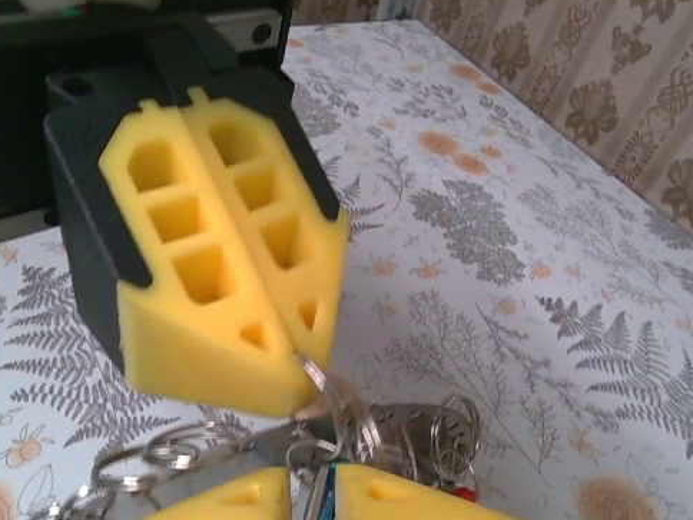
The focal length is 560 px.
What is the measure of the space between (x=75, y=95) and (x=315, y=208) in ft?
0.18

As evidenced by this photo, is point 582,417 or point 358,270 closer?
point 582,417

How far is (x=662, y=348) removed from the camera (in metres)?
0.42

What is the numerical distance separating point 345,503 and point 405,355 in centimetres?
29.8

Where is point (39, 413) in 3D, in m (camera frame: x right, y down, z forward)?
(-0.169, 0.084, 0.292)

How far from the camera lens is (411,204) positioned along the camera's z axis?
1.609ft

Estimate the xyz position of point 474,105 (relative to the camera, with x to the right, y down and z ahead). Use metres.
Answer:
(0.143, -0.174, 0.646)

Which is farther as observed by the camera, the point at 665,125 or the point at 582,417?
the point at 665,125

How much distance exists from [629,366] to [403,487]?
0.38 metres

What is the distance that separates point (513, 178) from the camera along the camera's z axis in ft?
1.81

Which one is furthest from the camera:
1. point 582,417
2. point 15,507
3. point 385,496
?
point 582,417

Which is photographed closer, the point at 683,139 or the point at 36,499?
the point at 36,499

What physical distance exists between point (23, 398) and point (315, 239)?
0.863 feet

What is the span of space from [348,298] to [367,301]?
13 mm

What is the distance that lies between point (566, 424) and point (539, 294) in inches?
4.43

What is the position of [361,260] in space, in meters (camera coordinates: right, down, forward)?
(0.011, 0.000, 0.429)

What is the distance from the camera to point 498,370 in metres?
0.38

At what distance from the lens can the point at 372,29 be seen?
0.75 m

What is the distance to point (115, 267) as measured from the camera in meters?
0.10

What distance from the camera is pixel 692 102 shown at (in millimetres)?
545

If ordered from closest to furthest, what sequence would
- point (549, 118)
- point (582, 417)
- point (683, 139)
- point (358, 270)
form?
1. point (582, 417)
2. point (358, 270)
3. point (683, 139)
4. point (549, 118)

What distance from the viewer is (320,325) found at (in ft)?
0.36

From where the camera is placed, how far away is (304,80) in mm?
615
